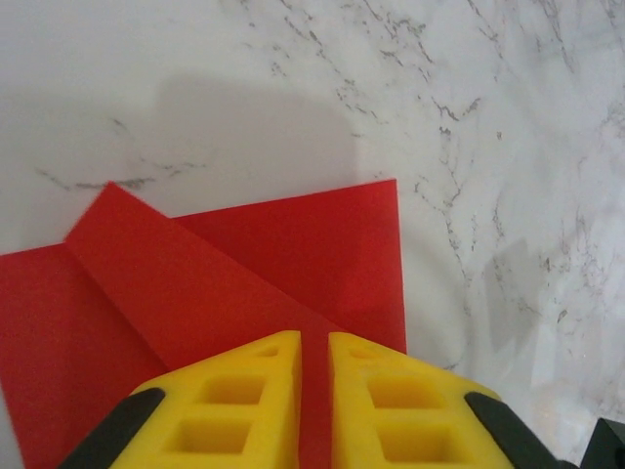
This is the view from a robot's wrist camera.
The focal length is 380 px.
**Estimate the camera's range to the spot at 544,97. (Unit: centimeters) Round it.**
Around 18 cm.

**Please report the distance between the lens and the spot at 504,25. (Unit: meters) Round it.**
Around 0.15 m.

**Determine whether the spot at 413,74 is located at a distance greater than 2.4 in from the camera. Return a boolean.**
True

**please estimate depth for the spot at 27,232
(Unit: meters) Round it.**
Around 0.06 m.

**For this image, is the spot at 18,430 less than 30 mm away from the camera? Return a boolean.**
False

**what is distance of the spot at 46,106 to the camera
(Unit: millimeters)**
Around 61 mm.

